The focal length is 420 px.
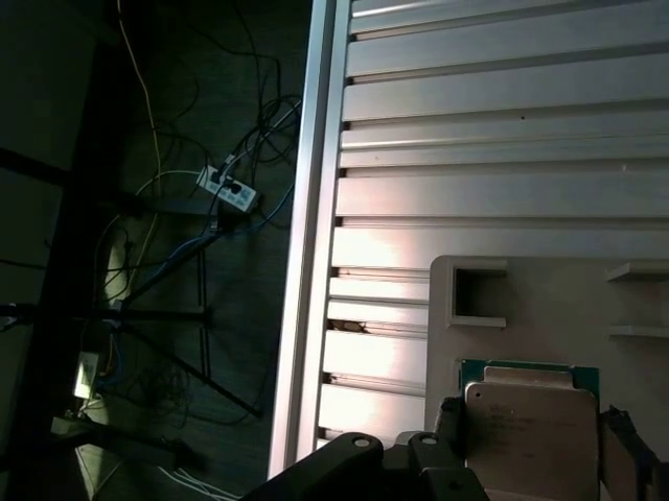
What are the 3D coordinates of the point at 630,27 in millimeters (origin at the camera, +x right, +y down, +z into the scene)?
(209, -161, 288)

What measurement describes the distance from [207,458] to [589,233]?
4.211 ft

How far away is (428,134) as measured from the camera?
0.31 meters

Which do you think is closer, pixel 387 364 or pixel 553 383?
pixel 553 383

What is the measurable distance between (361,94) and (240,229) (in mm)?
1043

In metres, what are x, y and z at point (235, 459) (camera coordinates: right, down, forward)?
(-0.295, 0.611, 1.234)

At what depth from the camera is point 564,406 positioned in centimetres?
13.3

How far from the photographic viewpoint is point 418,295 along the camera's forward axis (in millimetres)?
296

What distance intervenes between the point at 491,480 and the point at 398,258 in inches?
7.35

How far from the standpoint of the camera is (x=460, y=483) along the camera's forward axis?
9.1cm

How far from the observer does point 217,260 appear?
1317 mm

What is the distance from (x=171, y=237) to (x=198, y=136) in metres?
0.36

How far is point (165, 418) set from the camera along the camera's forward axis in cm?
129.3

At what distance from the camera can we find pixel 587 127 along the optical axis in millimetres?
284

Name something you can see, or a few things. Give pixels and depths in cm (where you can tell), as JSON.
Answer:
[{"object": "cpu", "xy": [528, 419], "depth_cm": 13.4}, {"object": "grey fixture plate", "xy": [544, 303]}]

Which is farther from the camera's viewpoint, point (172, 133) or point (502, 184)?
point (172, 133)

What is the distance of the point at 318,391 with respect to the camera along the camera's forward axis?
31.1 centimetres

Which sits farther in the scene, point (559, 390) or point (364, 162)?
point (364, 162)
